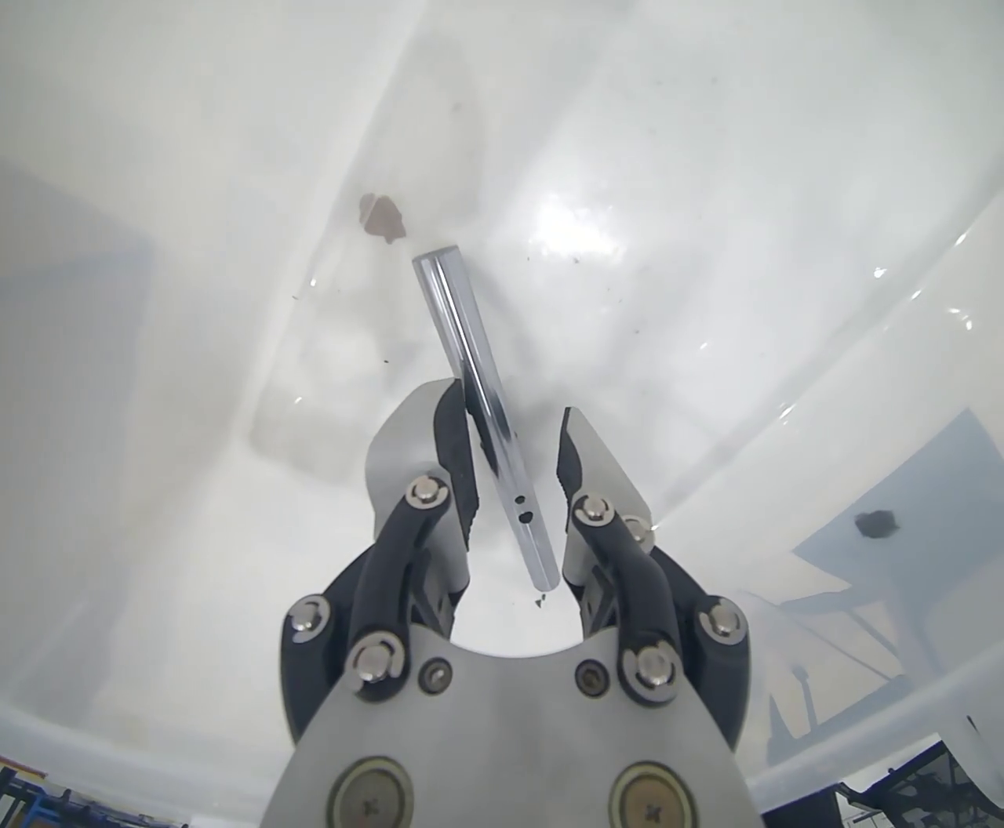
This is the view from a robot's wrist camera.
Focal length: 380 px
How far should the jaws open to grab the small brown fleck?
approximately 1.1 cm
